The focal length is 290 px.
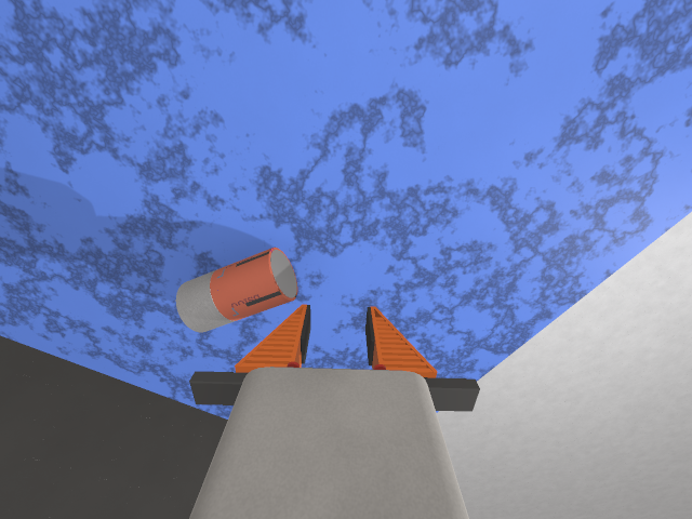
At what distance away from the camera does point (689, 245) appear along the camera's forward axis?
1165 millimetres

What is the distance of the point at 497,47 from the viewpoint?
131mm

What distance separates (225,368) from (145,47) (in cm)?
20.5

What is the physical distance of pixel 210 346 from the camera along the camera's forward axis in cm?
21.4

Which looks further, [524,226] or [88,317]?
[88,317]

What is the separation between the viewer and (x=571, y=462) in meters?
1.890

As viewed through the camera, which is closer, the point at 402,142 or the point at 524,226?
the point at 402,142

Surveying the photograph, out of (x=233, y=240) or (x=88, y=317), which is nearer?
(x=233, y=240)

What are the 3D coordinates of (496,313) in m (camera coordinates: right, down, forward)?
(0.106, 0.038, 0.201)

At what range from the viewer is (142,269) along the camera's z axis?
0.184 m

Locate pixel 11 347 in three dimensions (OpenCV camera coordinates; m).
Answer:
(-0.302, 0.080, 0.258)

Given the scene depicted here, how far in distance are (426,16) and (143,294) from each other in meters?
0.226

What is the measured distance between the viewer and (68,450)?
230 millimetres

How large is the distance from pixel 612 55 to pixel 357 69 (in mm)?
118

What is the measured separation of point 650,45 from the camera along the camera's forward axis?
0.429ft

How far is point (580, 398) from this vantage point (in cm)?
159.6

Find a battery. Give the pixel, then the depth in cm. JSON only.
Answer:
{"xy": [237, 291], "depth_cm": 15.4}

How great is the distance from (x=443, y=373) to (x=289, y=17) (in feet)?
0.805
